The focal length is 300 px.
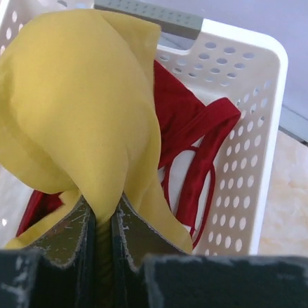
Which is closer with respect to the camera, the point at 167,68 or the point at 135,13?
the point at 135,13

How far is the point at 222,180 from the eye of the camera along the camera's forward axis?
268mm

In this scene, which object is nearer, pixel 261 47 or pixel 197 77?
pixel 261 47

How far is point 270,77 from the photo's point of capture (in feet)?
0.77

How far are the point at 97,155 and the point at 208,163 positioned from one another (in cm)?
18.2

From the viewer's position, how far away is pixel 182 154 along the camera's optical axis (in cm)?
28.3

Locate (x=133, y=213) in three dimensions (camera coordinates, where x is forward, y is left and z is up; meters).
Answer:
(0.106, 0.008, -0.021)

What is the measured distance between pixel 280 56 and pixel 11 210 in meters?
0.25

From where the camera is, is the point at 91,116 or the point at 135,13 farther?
the point at 135,13

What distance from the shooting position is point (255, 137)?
23.3 centimetres

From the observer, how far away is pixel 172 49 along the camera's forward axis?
0.813ft

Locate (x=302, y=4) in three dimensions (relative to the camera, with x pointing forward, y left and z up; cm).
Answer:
(22.3, -10.2, 10.4)

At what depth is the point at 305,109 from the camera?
324 mm

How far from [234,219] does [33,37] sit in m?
0.18

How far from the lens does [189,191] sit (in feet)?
0.89

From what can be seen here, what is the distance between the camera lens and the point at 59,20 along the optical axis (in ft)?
0.42

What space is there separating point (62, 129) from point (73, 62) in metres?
0.03
